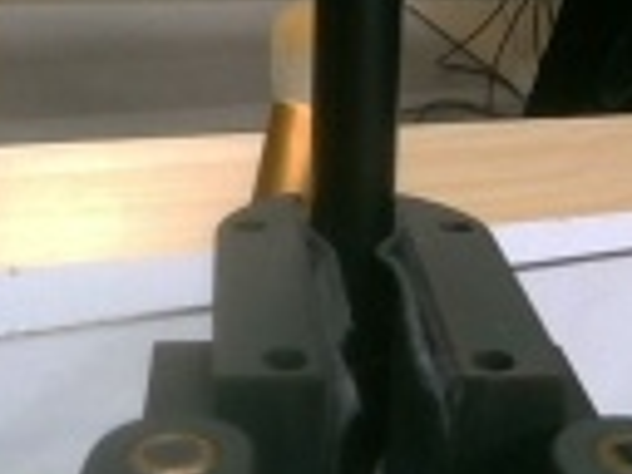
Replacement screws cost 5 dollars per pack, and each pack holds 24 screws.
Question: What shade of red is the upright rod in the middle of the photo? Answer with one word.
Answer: Black

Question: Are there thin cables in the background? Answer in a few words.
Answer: Yes, at the upper right.

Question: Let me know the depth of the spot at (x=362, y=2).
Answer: 9.9 cm

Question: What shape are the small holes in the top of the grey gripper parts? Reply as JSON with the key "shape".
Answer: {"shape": "round"}

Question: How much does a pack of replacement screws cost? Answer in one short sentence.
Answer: A pack of replacement screws costs 5 dollars.

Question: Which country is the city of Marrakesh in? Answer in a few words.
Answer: It is in Morocco.

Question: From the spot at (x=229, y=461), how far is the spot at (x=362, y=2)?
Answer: 4.7 cm

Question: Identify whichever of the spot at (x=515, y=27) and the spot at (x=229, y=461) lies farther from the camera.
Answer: the spot at (x=515, y=27)

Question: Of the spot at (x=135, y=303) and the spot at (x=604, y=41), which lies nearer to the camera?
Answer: the spot at (x=135, y=303)

